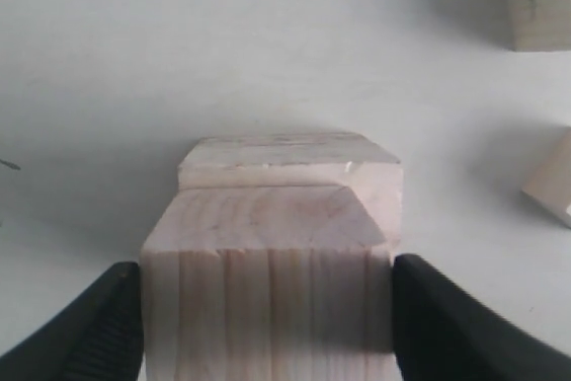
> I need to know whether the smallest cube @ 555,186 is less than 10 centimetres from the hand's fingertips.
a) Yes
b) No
b
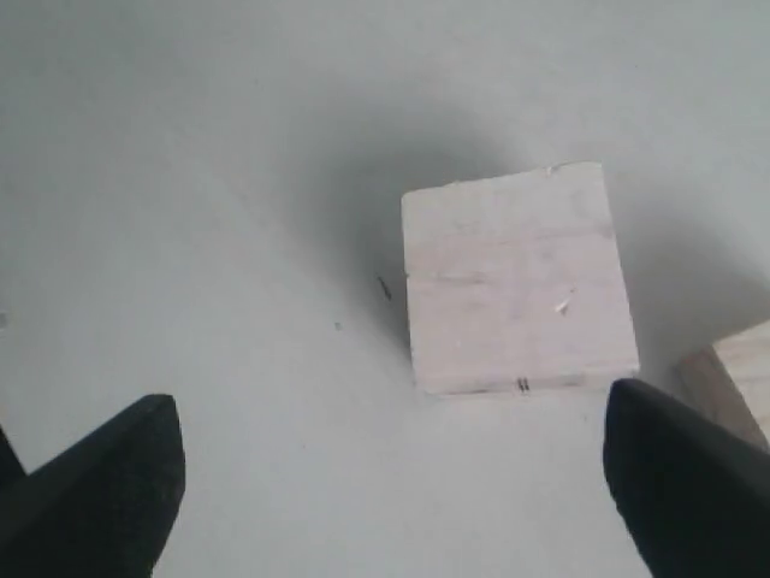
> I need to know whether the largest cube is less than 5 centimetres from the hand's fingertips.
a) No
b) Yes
a
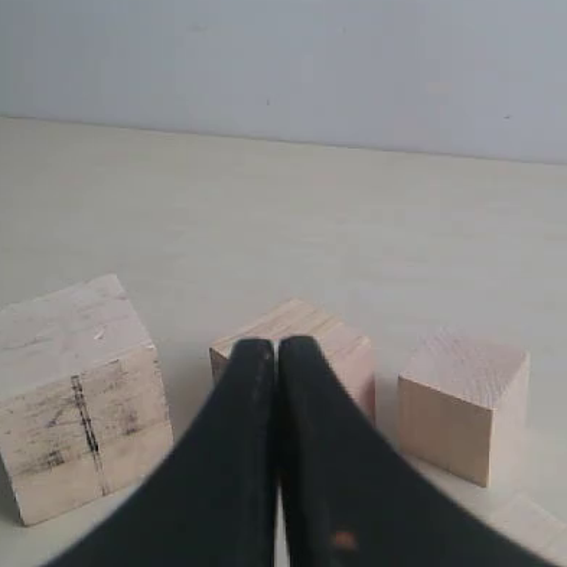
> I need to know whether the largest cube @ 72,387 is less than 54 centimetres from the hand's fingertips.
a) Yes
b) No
a
